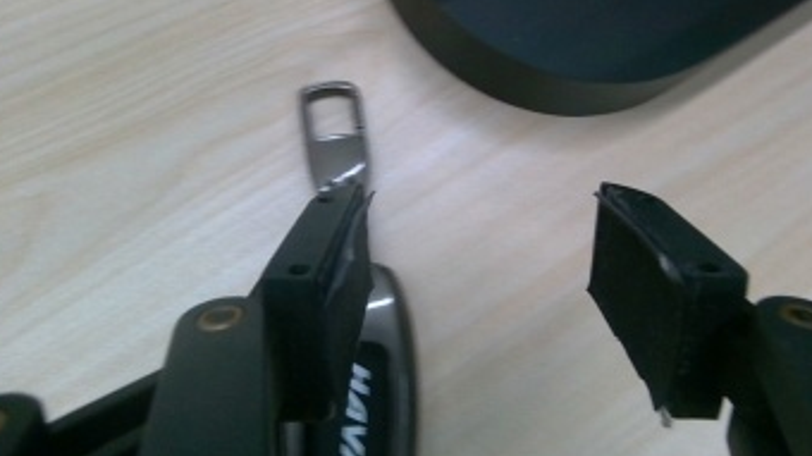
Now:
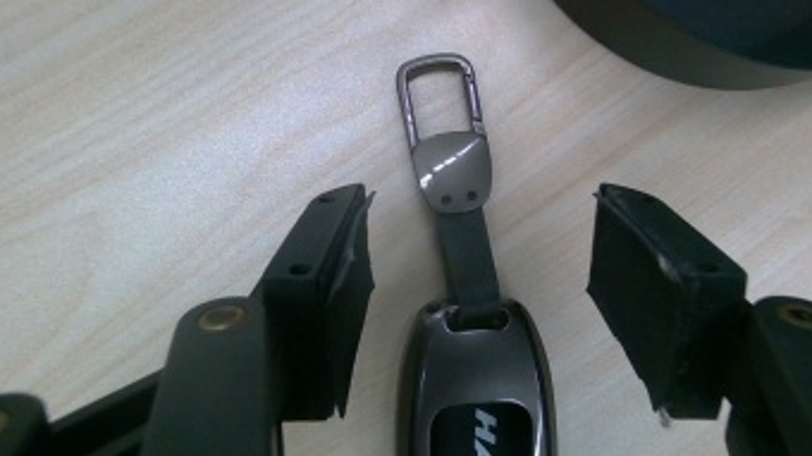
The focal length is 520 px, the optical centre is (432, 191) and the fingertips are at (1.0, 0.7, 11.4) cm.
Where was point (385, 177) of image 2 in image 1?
[284, 175]
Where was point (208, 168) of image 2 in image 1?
[143, 163]
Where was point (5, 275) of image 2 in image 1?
out of view
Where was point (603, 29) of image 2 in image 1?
[466, 70]
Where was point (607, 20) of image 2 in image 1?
[471, 64]
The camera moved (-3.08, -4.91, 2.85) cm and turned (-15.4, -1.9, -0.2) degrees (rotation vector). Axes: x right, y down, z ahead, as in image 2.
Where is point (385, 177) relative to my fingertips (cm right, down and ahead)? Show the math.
Same point in image 1: (284, 175)
Lens distortion: small
Without the rotation = (284, 175) rotated by (15.4, 1.9, 0.2) degrees = (297, 31)
Parallax in y = 31 − 177 = -146 px
Pixels from centre = 31 − 191 = -160 px
Depth = (focal length × move down − pixels from centre × move ahead) ÷ parallax = (520 × (-4.91) − (-160) × 2.85) ÷ (-146) = (-2553.2 − (-456)) ÷ (-146) = -2097.2 ÷ (-146) = 14.4 cm
Right of the camera = (x − centre x) × depth ÷ focal length = (385 − 432) × 14.4 ÷ 520 = -1.3 cm
Down from the camera = (y − centre y) × depth ÷ focal length = (177 − 191) × 14.4 ÷ 520 = -0.4 cm
From the fingertips = (right, down, depth) − fingertips = (-1.3, -0.4, 14.4) − (1.0, 0.7, 11.4) = (-2.3, -1.1, 3.0) cm
Between the fingers? no
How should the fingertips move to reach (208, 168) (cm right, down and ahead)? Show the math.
Same point in image 1: (143, 163)
Lens distortion: small
Without the rotation = (143, 163) rotated by (15.4, 1.9, 0.2) degrees = (151, 18)
Parallax in y = 18 − 168 = -150 px
Pixels from centre = 18 − 191 = -173 px
Depth = (focal length × move down − pixels from centre × move ahead) ÷ parallax = (520 × (-4.91) − (-173) × 2.85) ÷ (-150) = (-2553.2 − (-493.05)) ÷ (-150) = -2060.15 ÷ (-150) = 13.7 cm
Right of the camera = (x − centre x) × depth ÷ focal length = (208 − 432) × 13.7 ÷ 520 = -5.9 cm
Down from the camera = (y − centre y) × depth ÷ focal length = (168 − 191) × 13.7 ÷ 520 = -0.6 cm
From the fingertips = (right, down, depth) − fingertips = (-5.9, -0.6, 13.7) − (1.0, 0.7, 11.4) = (-6.9, -1.3, 2.3) cm
Between the fingers? no
